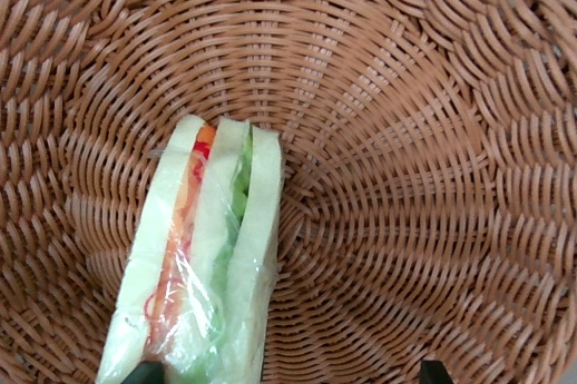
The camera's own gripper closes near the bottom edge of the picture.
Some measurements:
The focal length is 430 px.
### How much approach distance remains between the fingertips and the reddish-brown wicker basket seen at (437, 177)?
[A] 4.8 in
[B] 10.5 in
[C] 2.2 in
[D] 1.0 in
[C]

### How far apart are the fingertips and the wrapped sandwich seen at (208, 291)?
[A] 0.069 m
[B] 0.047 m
[B]

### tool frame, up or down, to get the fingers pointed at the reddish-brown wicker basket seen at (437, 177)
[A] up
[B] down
[A]

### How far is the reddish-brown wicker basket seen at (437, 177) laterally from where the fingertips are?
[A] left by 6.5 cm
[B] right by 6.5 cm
[B]

